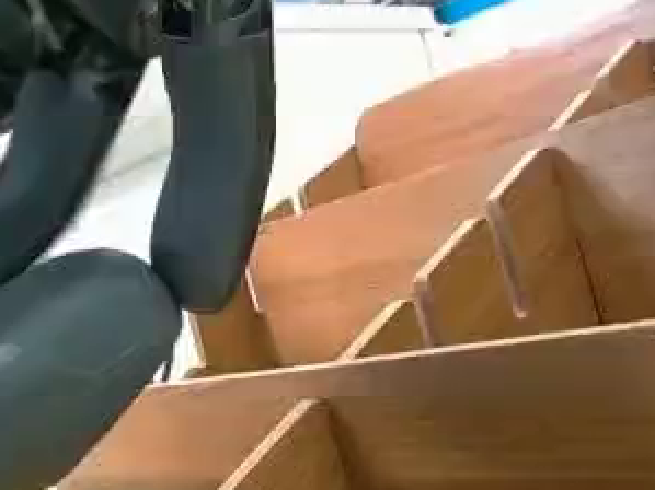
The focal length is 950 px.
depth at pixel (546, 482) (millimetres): 126
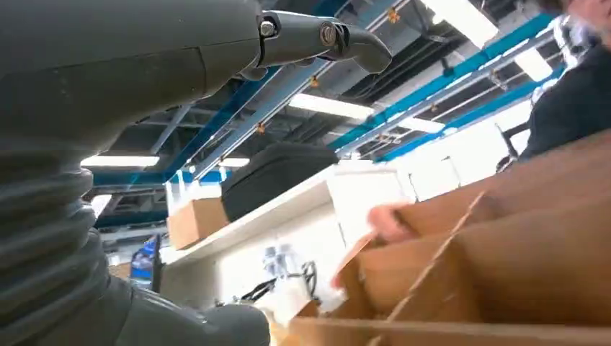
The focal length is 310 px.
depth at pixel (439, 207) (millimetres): 262
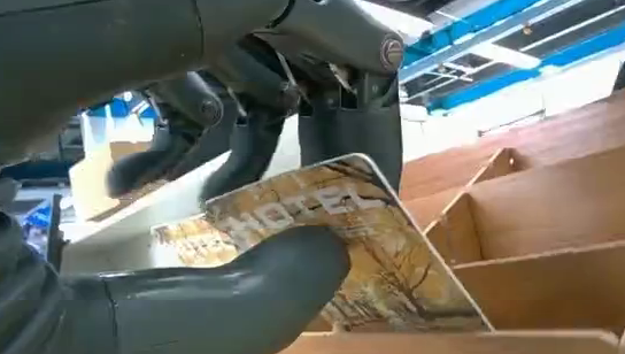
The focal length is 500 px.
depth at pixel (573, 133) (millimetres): 218
